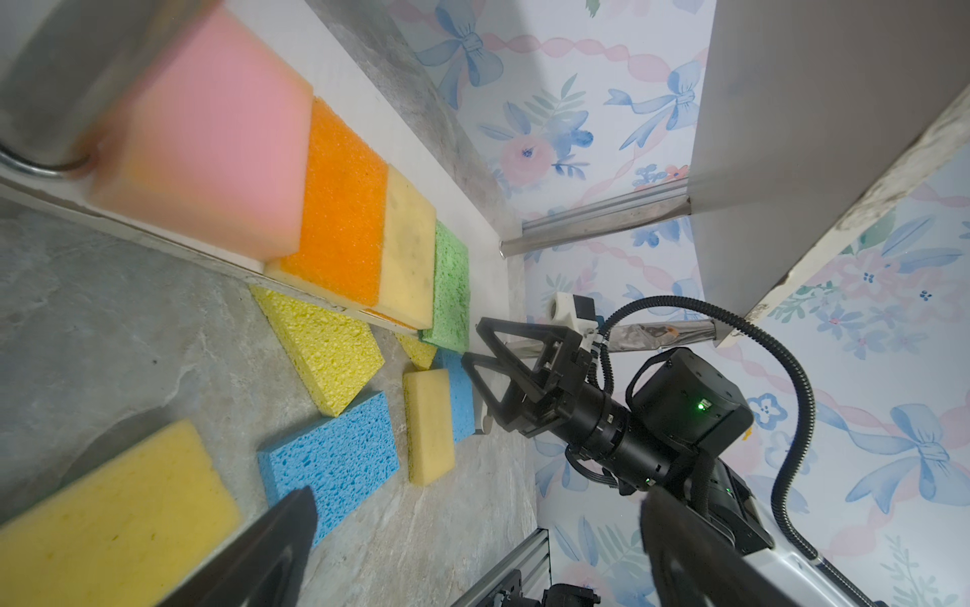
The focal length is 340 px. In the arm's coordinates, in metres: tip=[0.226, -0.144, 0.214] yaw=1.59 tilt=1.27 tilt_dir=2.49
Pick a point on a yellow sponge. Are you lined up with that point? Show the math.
Yellow sponge: at (112, 540)
Where the gripper would land if lowered vertically: (153, 481)
Offset right in the picture ≈ -0.009 m
Offset up in the picture ≈ -0.022 m
Picture right, in the arm's axes = (cos(yaw), sin(yaw)) = (cos(1.59), sin(1.59)) = (-0.019, 1.000)
Picture up, in the arm's axes = (-sin(yaw), cos(yaw)) = (-1.000, -0.019)
Move = offset right × picture right + offset up × picture up = -0.009 × (-0.019, 1.000) + (-0.022) × (-1.000, -0.019) = (0.022, -0.009) m
Goal = tip + move = (0.226, -0.144) + (0.022, -0.009) = (0.248, -0.153) m
Length of the move = √(0.022² + (-0.009)²) = 0.024 m
Lined up (within 0.02 m)? 0.024 ≥ 0.02, so no
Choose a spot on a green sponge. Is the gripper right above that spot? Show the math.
Green sponge: at (446, 334)
Where the gripper would land if lowered vertically: (153, 481)
Offset right in the picture ≈ 0.170 m
Offset up in the picture ≈ 0.112 m
Picture right, in the arm's axes = (cos(yaw), sin(yaw)) = (cos(1.59), sin(1.59)) = (-0.019, 1.000)
Picture up, in the arm's axes = (-sin(yaw), cos(yaw)) = (-1.000, -0.019)
Move = offset right × picture right + offset up × picture up = 0.170 × (-0.019, 1.000) + 0.112 × (-1.000, -0.019) = (-0.115, 0.168) m
Goal = tip + move = (0.226, -0.144) + (-0.115, 0.168) = (0.111, 0.024) m
Length of the move = √((-0.115)² + 0.168²) = 0.204 m
Lined up (within 0.02 m)? 0.204 ≥ 0.02, so no
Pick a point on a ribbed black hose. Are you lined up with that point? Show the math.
Ribbed black hose: at (810, 553)
Where the gripper would land if lowered vertically: (153, 481)
Offset right in the picture ≈ 0.346 m
Offset up in the picture ≈ -0.066 m
Picture right, in the arm's axes = (cos(yaw), sin(yaw)) = (cos(1.59), sin(1.59)) = (-0.019, 1.000)
Picture up, in the arm's axes = (-sin(yaw), cos(yaw)) = (-1.000, -0.019)
Move = offset right × picture right + offset up × picture up = 0.346 × (-0.019, 1.000) + (-0.066) × (-1.000, -0.019) = (0.059, 0.347) m
Goal = tip + move = (0.226, -0.144) + (0.059, 0.347) = (0.285, 0.203) m
Length of the move = √(0.059² + 0.347²) = 0.352 m
Lined up (within 0.02 m)? 0.352 ≥ 0.02, so no
